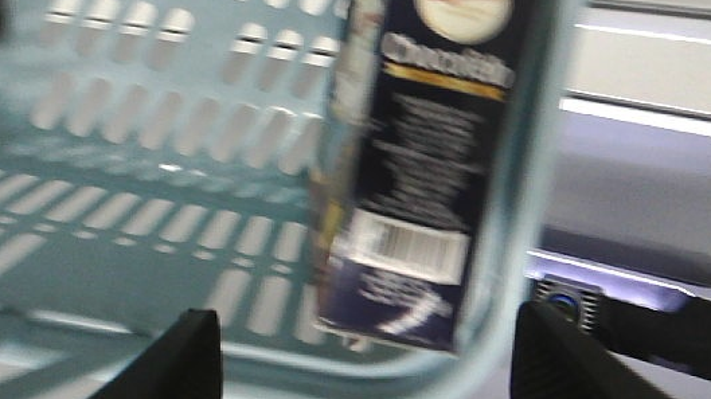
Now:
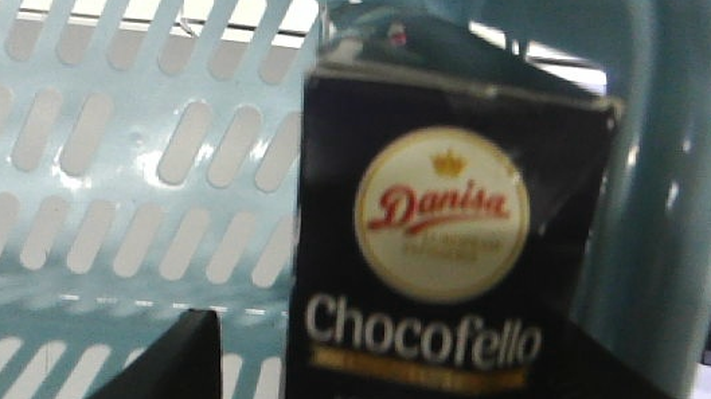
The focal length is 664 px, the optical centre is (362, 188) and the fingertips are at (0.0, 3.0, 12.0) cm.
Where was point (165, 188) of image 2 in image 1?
[227, 86]
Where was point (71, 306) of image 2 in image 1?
[169, 179]
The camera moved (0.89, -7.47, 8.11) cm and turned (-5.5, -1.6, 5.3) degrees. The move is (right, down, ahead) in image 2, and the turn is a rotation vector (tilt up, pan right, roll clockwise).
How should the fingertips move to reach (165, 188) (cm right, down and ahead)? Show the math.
Same point in image 1: (227, 86)
Lens distortion: small
With the camera's turn undone = (227, 86) rotated by (5.5, 1.6, -5.3) degrees = (232, 33)
Parallax in y = 33 − 188 = -155 px
Pixels from centre = 33 − 188 = -155 px
Depth = (focal length × move down − pixels from centre × move ahead) ÷ parallax = (664 × (-7.47) − (-155) × 8.11) ÷ (-155) = (-4960.08 − (-1257.05)) ÷ (-155) = -3703.03 ÷ (-155) = 23.9 cm
Right of the camera = (x − centre x) × depth ÷ focal length = (165 − 362) × 23.9 ÷ 664 = -7.1 cm
Down from the camera = (y − centre y) × depth ÷ focal length = (188 − 188) × 23.9 ÷ 664 = 0.0 cm
From the fingertips = (right, down, depth) − fingertips = (-7.1, 0.0, 23.9) − (0.0, 3.0, 12.0) = (-7.1, -3.0, 11.9) cm
Would closing now pinch that exact spot? no
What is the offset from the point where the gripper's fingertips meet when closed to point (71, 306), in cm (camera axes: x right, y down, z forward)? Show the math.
Same point in image 1: (169, 179)
Lens distortion: small
With the camera's turn undone = (169, 179) rotated by (5.5, 1.6, -5.3) degrees = (185, 132)
Parallax in y = 132 − 306 = -174 px
Pixels from centre = 132 − 188 = -56 px
Depth = (focal length × move down − pixels from centre × move ahead) ÷ parallax = (664 × (-7.47) − (-56) × 8.11) ÷ (-174) = (-4960.08 − (-454.16)) ÷ (-174) = -4505.92 ÷ (-174) = 25.9 cm
Right of the camera = (x − centre x) × depth ÷ focal length = (71 − 362) × 25.9 ÷ 664 = -11.4 cm
Down from the camera = (y − centre y) × depth ÷ focal length = (306 − 188) × 25.9 ÷ 664 = 4.6 cm
From the fingertips = (right, down, depth) − fingertips = (-11.4, 4.6, 25.9) − (0.0, 3.0, 12.0) = (-11.4, 1.6, 13.9) cm
Would closing now pinch that exact spot? no
